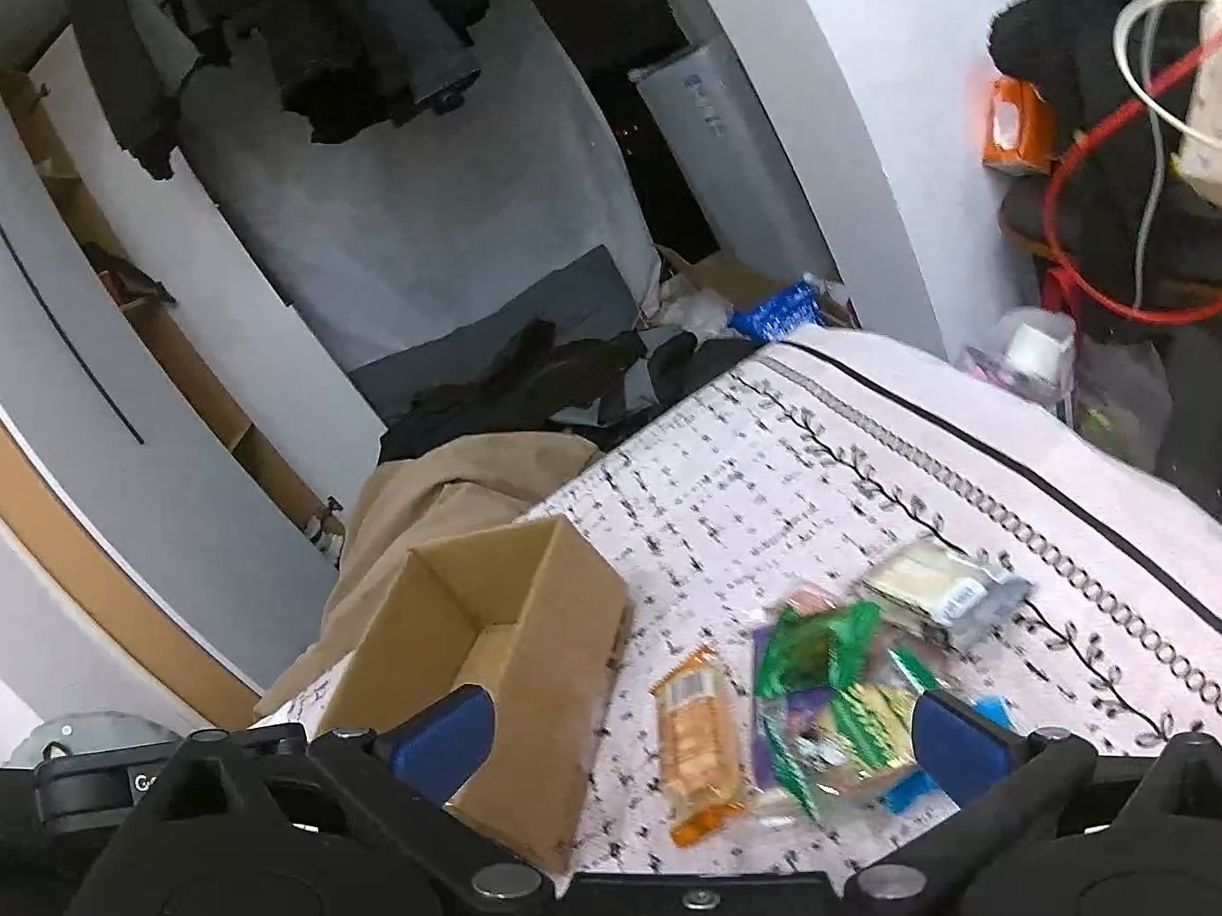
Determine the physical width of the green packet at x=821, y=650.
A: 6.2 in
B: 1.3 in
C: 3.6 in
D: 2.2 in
B: 1.3 in
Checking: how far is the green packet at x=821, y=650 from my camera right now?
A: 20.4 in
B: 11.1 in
B: 11.1 in
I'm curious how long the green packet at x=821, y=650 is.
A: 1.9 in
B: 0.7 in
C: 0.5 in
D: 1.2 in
A: 1.9 in
